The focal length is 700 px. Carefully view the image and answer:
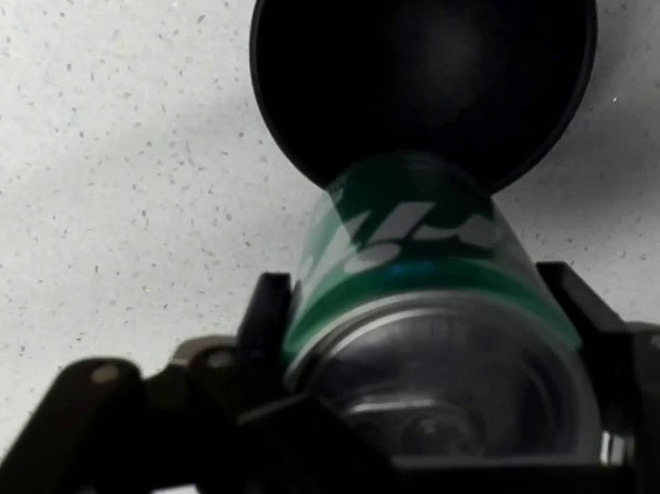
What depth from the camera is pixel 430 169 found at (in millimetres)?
187

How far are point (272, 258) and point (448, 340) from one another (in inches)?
9.00

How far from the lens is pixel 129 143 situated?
32.2cm

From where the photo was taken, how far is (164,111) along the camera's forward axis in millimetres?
317

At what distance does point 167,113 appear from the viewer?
317 mm

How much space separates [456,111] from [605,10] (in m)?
0.078

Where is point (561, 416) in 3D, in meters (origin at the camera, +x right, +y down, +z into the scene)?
(0.042, 0.031, 0.132)

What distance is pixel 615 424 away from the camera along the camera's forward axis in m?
0.140

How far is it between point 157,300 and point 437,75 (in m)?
0.176

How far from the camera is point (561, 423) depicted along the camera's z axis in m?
0.132

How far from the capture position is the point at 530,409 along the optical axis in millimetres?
131

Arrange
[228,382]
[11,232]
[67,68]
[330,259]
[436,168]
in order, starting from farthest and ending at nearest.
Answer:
[11,232] > [67,68] > [436,168] > [330,259] > [228,382]

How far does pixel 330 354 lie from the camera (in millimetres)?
127

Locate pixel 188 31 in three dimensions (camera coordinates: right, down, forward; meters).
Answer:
(-0.062, -0.094, 0.303)

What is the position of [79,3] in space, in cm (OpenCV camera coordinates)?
(-10.8, -10.5, 29.6)

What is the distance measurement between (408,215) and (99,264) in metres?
0.234

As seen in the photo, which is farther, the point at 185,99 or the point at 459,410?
the point at 185,99

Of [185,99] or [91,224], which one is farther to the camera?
[91,224]

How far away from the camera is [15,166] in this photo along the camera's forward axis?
1.062 ft

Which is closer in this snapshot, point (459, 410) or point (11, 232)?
point (459, 410)

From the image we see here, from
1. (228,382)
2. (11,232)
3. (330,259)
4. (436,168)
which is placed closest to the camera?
(228,382)

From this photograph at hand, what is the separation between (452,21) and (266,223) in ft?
0.409

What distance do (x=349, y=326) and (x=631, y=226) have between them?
10.62 inches
